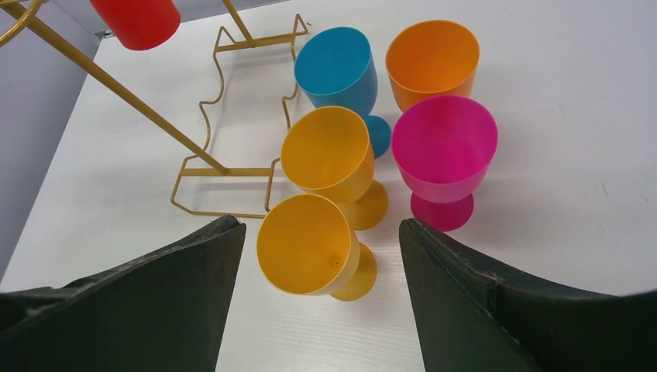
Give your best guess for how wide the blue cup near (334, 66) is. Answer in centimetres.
8.8

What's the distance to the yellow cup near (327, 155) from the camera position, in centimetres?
36.3

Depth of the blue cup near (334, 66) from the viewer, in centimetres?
37.8

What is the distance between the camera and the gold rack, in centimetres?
22.4

